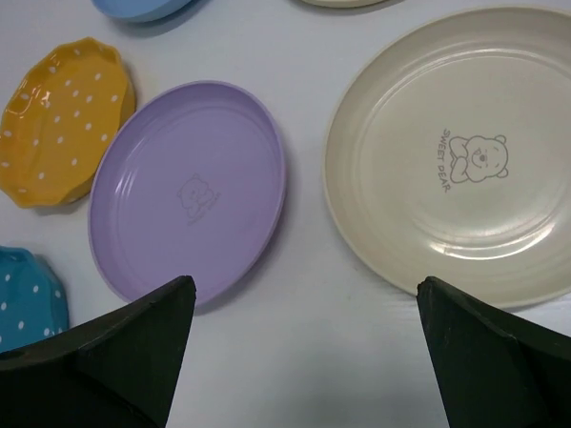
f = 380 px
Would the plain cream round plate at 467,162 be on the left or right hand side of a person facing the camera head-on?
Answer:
Left.
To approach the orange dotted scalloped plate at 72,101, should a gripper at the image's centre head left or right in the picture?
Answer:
Left.
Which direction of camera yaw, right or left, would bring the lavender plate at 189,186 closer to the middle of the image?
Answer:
Left.
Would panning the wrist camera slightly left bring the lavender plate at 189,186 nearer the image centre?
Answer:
Yes.
